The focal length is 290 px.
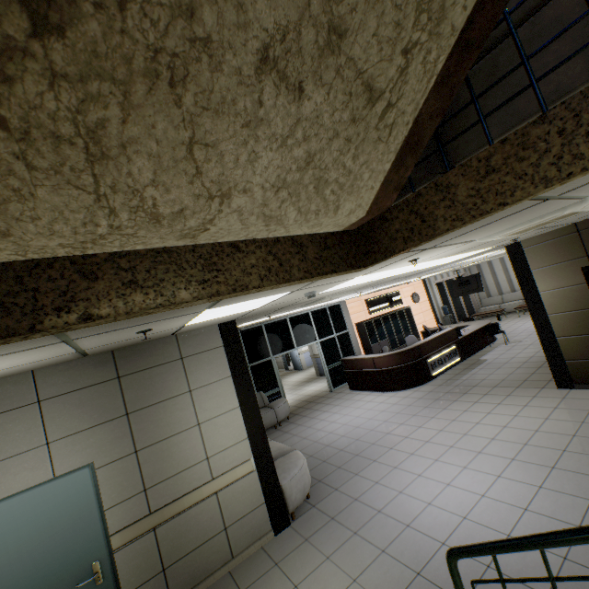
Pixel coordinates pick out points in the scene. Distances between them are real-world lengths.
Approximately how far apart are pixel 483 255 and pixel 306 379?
1007 cm

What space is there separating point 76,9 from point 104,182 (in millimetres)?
451

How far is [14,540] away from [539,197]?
220 inches

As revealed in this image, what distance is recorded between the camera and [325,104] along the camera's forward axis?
1241mm

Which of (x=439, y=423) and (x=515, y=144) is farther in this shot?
(x=439, y=423)

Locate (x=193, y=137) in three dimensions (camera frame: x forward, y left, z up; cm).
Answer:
(107, 37, 57)

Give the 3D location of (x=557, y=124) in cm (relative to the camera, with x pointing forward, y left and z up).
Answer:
(121, -108, 70)

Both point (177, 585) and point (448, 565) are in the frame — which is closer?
point (448, 565)

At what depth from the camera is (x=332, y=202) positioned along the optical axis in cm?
171

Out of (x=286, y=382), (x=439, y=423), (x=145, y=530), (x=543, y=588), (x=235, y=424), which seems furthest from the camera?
(x=286, y=382)

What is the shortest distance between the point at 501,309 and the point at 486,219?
55.3ft

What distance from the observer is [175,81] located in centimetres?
92

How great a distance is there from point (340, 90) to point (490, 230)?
8.10 feet

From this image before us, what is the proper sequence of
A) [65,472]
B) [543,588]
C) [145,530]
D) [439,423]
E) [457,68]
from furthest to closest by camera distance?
[439,423], [145,530], [65,472], [543,588], [457,68]

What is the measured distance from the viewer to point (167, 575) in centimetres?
367

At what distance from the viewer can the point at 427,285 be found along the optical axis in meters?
16.2

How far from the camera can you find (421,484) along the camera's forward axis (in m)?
4.59

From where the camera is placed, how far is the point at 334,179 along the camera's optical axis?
5.17ft

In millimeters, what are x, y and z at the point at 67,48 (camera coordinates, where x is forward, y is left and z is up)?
(761, 586, 636)

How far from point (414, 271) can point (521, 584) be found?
464 cm

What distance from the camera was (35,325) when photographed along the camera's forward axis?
116 cm

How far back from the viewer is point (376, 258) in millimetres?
2098

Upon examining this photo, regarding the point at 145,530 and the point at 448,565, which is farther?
the point at 145,530
